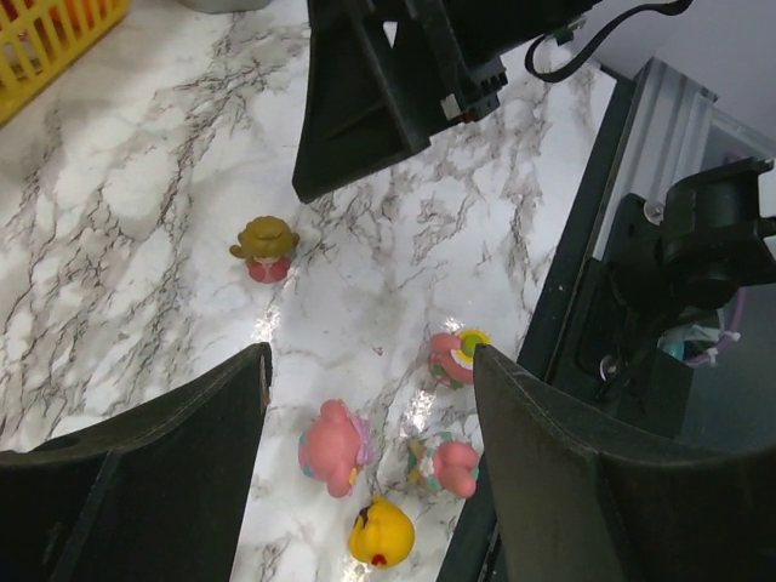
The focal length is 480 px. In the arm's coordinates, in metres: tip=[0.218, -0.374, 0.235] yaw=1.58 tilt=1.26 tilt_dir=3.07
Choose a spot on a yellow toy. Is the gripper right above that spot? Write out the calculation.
Yellow toy: at (383, 532)
Where the gripper would land: (319, 420)
Gap right in the picture ≈ 0.041 m
Gap up in the picture ≈ -0.065 m
Picture right, in the arm's axes = (cos(yaw), sin(yaw)) = (cos(1.58), sin(1.58)) = (-0.009, 1.000)
Picture up, in the arm's axes = (-sin(yaw), cos(yaw)) = (-1.000, -0.009)
Move = gap right × picture right + gap up × picture up = 0.041 × (-0.009, 1.000) + (-0.065) × (-1.000, -0.009) = (0.065, 0.042) m
Goal = tip + move = (0.218, -0.374) + (0.065, 0.042) = (0.283, -0.332) m
Length of the move = √(0.065² + 0.042²) = 0.077 m
Lined up (within 0.02 m)? 0.077 ≥ 0.02, so no
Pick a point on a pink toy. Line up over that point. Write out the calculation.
Pink toy: at (335, 448)
Where the gripper would land: (319, 420)
Gap right in the picture ≈ 0.009 m
Gap up in the picture ≈ -0.017 m
Picture right, in the arm's axes = (cos(yaw), sin(yaw)) = (cos(1.58), sin(1.58)) = (-0.009, 1.000)
Picture up, in the arm's axes = (-sin(yaw), cos(yaw)) = (-1.000, -0.009)
Move = gap right × picture right + gap up × picture up = 0.009 × (-0.009, 1.000) + (-0.017) × (-1.000, -0.009) = (0.017, 0.009) m
Goal = tip + move = (0.218, -0.374) + (0.017, 0.009) = (0.235, -0.365) m
Length of the move = √(0.017² + 0.009²) = 0.019 m
Already lined up (within 0.02 m)? 0.019 < 0.02, so yes
